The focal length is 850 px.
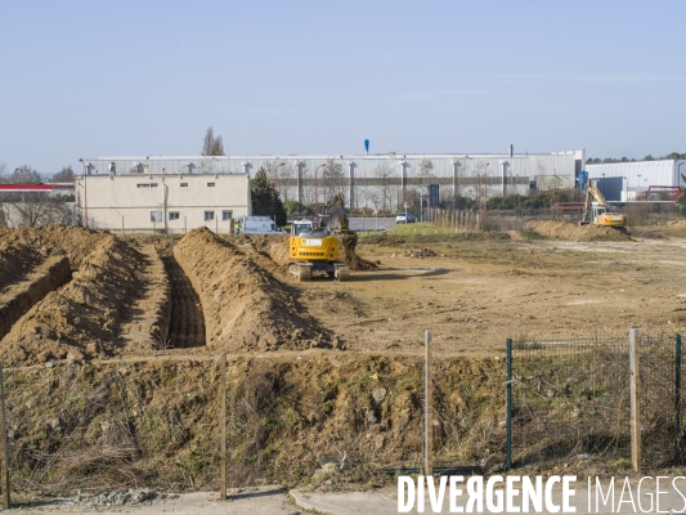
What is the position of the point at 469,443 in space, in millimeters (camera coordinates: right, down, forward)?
(1581, 2331, 10666)

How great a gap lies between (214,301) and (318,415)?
13.8 m

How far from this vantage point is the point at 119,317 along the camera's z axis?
20302 millimetres

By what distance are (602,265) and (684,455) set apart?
27932mm

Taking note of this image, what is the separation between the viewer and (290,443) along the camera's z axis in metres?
10.8

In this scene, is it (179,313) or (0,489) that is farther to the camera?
(179,313)

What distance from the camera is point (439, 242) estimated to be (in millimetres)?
51853

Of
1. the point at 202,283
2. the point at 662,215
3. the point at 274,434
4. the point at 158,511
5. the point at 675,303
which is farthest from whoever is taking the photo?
the point at 662,215

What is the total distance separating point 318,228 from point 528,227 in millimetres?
31382

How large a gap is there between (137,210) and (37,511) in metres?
52.1

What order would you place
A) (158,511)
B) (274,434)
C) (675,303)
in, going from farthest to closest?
(675,303)
(274,434)
(158,511)

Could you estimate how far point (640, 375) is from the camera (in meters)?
10.6

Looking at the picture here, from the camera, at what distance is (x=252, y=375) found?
11.6 metres

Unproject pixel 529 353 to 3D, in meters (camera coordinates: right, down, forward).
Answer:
(2.72, 1.40, 12.41)

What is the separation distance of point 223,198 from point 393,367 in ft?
162

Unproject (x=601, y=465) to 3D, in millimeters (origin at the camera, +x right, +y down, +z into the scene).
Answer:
(3076, 2471, 10113)

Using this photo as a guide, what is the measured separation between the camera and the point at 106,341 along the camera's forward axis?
637 inches

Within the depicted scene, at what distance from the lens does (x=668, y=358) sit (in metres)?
11.1

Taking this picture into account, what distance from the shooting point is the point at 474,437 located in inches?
424

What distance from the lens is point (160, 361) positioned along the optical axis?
1206cm

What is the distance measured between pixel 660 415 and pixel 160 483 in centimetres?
621

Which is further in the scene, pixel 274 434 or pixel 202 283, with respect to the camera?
pixel 202 283

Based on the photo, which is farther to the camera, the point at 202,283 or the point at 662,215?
the point at 662,215
